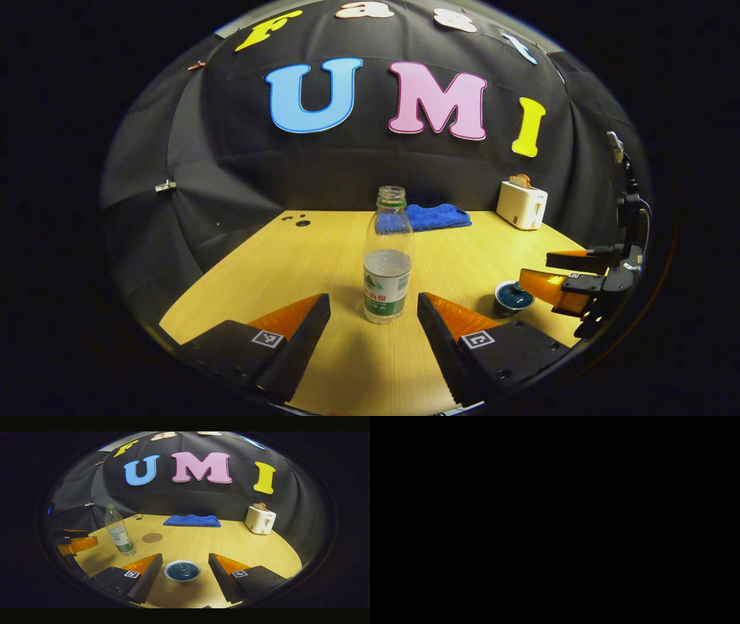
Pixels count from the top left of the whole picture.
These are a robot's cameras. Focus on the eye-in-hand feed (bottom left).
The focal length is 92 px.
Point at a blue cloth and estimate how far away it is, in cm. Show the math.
Position in the image: (192, 520)
Endpoints: (167, 519), (219, 521)
Apparent size = sqrt((219 - 167)^2 + (521 - 519)^2) = 52 px
Physical size ≈ 34.0 cm
Distance = focal length * physical size / apparent size = 92 * 34.0 / 52 = 60.2 cm
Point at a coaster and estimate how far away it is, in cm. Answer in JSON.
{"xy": [152, 537], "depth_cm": 43.0}
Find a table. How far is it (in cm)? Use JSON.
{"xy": [202, 543], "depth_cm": 37.6}
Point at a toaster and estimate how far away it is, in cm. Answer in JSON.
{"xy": [260, 519], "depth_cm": 36.9}
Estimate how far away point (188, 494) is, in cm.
59.6
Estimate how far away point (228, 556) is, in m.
0.280
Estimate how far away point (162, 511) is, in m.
0.723
